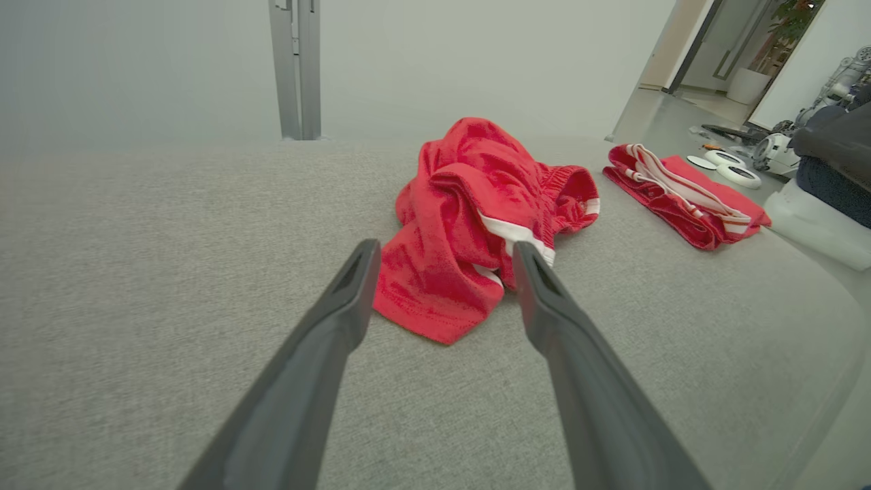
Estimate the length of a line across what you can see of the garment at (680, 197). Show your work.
Physical span ~ 18.0 cm
Opposite edges: (609, 156), (746, 236)
Apparent span = sqrt((746 - 609)**2 + (236 - 156)**2) = 159 px
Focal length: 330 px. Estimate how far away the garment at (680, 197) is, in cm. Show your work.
Depth = focal length * physical span / apparent span = 330 * 18.0 / 159 = 37.4 cm
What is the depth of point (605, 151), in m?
0.57
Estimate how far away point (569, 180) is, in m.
0.32
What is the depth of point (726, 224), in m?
0.34
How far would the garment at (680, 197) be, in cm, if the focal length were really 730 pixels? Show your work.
Depth = focal length * physical span / apparent span = 730 * 18.0 / 159 = 82.6 cm
